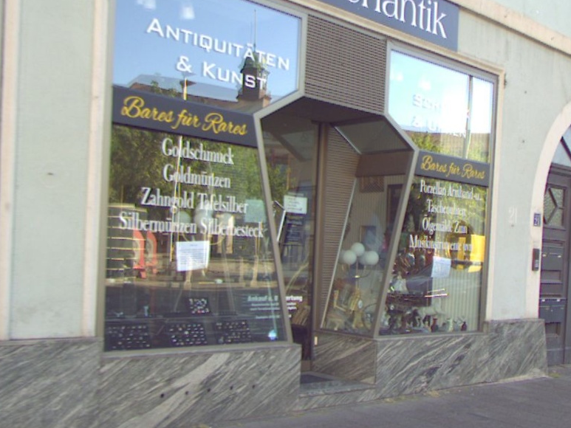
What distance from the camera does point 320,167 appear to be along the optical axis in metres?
7.44

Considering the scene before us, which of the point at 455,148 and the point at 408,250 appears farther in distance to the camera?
the point at 408,250

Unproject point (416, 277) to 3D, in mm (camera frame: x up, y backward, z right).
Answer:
(-750, -8821, 1587)

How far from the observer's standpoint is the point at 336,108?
6945 mm

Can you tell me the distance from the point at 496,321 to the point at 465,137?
202cm

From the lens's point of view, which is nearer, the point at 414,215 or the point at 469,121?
the point at 469,121

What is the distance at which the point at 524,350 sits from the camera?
27.2 feet

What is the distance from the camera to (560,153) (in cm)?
959

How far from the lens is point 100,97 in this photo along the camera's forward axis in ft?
16.2

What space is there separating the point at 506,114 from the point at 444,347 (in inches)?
105

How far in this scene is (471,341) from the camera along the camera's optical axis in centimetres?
762

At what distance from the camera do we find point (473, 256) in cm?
815

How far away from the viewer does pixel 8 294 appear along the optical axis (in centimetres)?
459

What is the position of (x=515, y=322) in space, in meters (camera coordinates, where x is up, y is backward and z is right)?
(-1.20, -8.23, 2.61)

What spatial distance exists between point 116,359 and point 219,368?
88 centimetres

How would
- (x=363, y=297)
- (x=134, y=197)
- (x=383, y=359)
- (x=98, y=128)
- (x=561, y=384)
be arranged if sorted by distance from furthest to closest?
(x=134, y=197) → (x=561, y=384) → (x=363, y=297) → (x=383, y=359) → (x=98, y=128)

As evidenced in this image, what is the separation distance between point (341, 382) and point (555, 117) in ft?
14.5

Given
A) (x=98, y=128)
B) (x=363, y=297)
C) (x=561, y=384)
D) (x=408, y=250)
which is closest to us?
(x=98, y=128)

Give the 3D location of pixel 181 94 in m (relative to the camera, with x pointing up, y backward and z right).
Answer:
(0.82, -5.35, -0.74)

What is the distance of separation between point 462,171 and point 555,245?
97.1 inches

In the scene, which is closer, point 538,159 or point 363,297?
point 363,297

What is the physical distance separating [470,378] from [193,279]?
3374 mm

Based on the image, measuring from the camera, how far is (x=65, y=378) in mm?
4711
